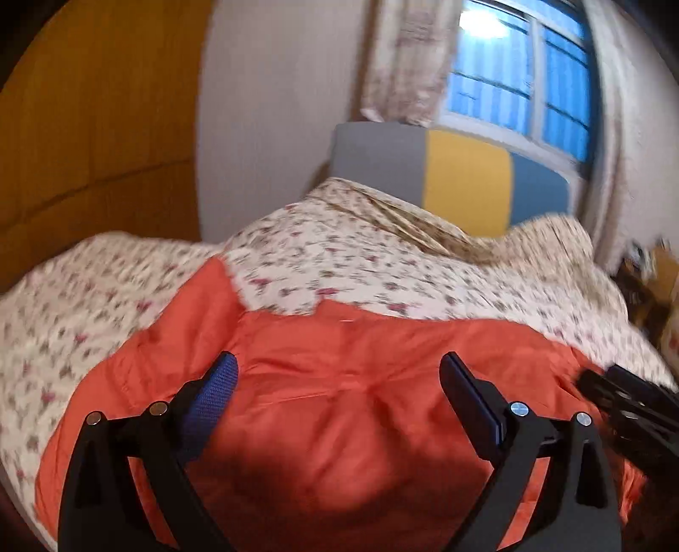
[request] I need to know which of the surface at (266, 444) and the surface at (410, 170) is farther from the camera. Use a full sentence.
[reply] Of the surface at (266, 444) and the surface at (410, 170), the more remote from the camera is the surface at (410, 170).
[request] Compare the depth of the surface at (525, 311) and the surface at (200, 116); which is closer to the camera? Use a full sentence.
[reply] Weighing the surface at (525, 311) against the surface at (200, 116) for camera distance, the nearer is the surface at (525, 311).
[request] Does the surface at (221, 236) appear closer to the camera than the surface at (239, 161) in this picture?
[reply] no
